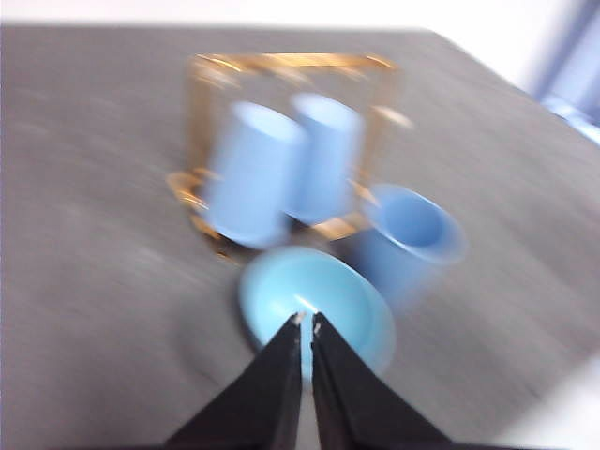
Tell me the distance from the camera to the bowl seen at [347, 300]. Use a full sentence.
From the lens, the bowl seen at [347, 300] is about 15.9 inches away.

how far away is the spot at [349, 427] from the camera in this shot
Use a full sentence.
Relative to the camera, the spot at [349, 427] sits at a depth of 2.8 inches.

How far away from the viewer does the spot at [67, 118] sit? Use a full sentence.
By my estimate, the spot at [67, 118] is 21.6 inches from the camera.

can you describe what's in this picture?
a blurry view of a dark gripper near a teal bowl, with blue cups and a light brown rack on a dark grey surface.

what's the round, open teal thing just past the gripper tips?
a bowl

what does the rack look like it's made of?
wood, or something wood-coloured

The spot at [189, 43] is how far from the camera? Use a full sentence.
The spot at [189, 43] has a depth from the camera of 29.9 inches.

